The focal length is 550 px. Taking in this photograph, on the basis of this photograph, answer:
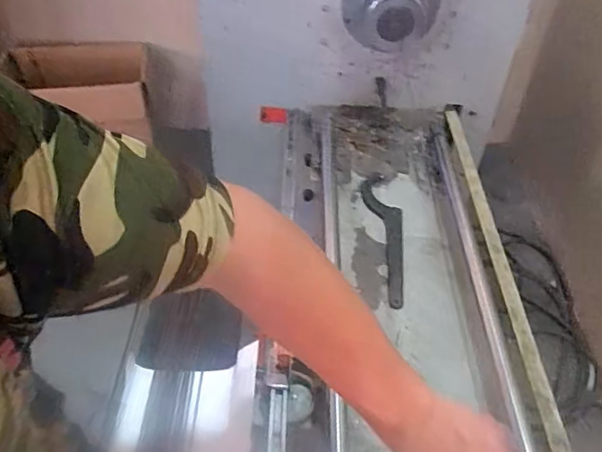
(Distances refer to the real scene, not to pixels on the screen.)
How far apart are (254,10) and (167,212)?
0.958 meters

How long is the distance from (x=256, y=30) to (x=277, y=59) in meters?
0.077

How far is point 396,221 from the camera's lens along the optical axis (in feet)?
3.387

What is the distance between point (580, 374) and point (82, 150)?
166.2cm

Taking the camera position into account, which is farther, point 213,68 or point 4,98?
point 213,68

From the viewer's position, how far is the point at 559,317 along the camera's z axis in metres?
1.736

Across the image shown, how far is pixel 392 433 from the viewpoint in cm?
45.2

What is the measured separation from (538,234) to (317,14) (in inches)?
45.66

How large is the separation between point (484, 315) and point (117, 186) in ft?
2.299

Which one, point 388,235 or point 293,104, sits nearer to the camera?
point 388,235

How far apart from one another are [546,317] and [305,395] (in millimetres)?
1215

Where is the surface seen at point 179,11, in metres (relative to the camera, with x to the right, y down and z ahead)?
(-0.263, -0.464, 1.197)

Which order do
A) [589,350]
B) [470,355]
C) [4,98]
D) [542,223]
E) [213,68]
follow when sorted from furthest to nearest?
[542,223] > [589,350] > [213,68] > [470,355] > [4,98]

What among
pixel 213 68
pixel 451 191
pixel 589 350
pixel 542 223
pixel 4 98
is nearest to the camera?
pixel 4 98

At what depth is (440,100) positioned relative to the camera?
4.177 feet

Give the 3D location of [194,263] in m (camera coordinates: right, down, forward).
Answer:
(-0.068, 0.024, 0.357)

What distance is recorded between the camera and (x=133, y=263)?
1.101ft

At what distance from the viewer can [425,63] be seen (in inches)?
47.76

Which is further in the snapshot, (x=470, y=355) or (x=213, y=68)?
(x=213, y=68)

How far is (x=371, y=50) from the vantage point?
1.189 meters

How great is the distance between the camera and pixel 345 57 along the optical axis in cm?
121.9

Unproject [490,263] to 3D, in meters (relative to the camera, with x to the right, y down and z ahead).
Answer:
(0.326, 0.064, 0.953)

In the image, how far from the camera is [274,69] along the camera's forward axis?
1259 millimetres
